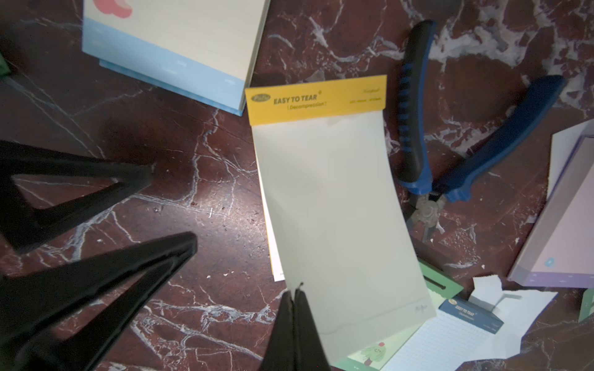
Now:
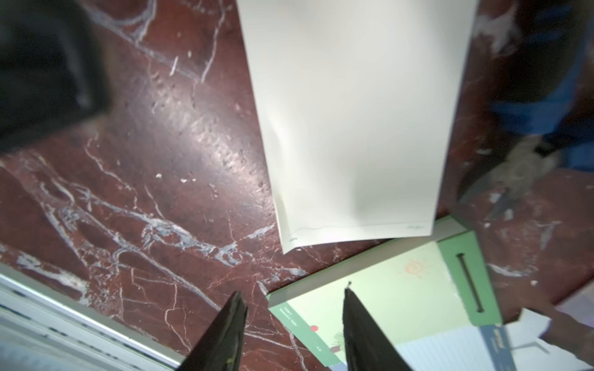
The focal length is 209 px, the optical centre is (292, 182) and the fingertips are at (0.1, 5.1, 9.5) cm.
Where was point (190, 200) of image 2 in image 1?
[231, 285]
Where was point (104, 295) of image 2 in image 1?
out of view
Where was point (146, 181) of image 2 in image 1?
[200, 282]
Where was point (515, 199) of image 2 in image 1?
[432, 225]
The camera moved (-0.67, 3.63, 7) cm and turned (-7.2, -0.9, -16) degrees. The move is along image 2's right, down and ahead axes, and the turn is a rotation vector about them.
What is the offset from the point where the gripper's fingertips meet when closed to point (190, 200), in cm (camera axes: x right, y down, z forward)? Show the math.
In image 1: (231, 285)
Lens distortion: small, but non-square pixels can throw off triangulation
Depth ≈ 13.6 cm
Right of the camera = (x − centre x) × depth ÷ focal length = (190 − 292) × 13.6 ÷ 209 = -6.6 cm
Down from the camera = (y − centre y) × depth ÷ focal length = (200 − 182) × 13.6 ÷ 209 = 1.2 cm
Offset = (right, down, depth) − fingertips = (-6.6, 1.2, 13.6) − (0.1, 5.1, 9.5) = (-6.7, -3.9, 4.1) cm
Between the fingers? no
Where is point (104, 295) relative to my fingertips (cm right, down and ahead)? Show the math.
In image 1: out of view, so can't triangulate
Depth ≈ 18.0 cm
Right of the camera ≈ -16.2 cm
Down from the camera ≈ 9.1 cm
Offset = (right, down, depth) − fingertips = (-16.2, 9.1, 18.0) − (0.1, 5.1, 9.5) = (-16.3, 4.0, 8.5) cm
Between the fingers? no
